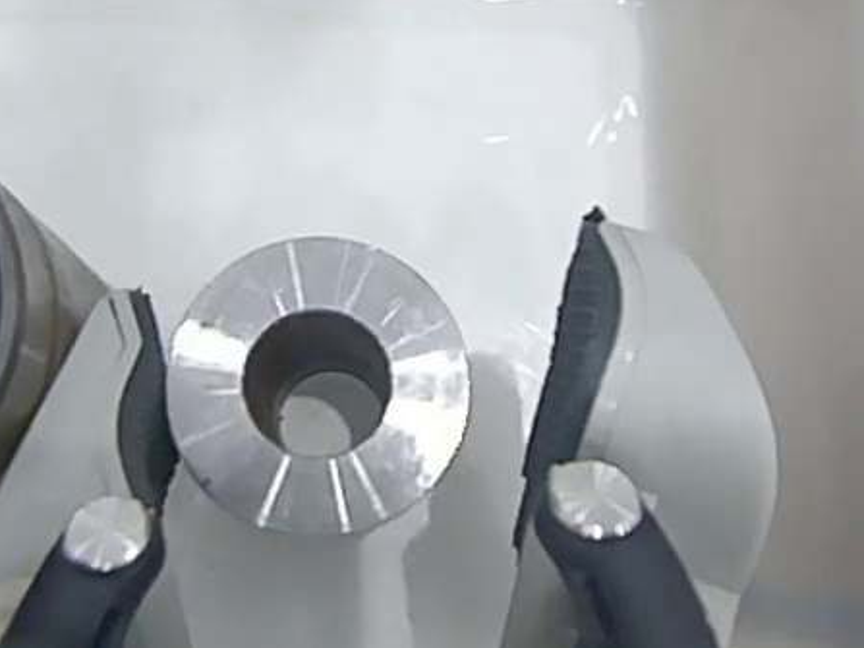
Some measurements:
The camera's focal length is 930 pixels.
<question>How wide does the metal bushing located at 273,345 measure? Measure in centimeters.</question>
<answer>That'd be about 3.7 cm.</answer>
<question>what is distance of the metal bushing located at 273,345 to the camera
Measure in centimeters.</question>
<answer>Close to 12.2 cm.</answer>
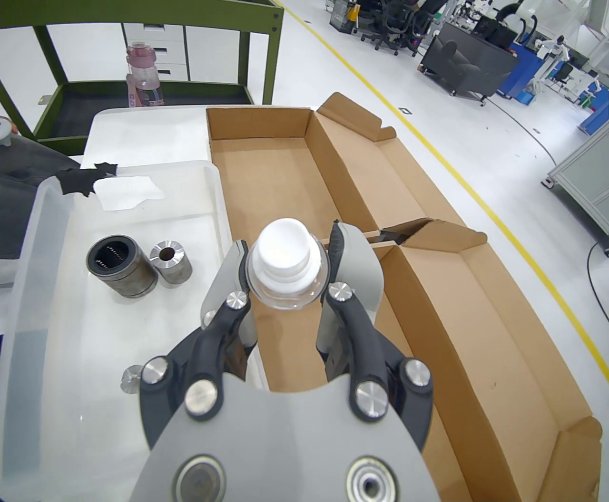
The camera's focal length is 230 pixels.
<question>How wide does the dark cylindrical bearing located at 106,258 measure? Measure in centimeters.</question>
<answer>That'd be about 5.4 cm.</answer>
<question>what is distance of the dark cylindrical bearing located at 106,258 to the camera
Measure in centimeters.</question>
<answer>Close to 25.7 cm.</answer>
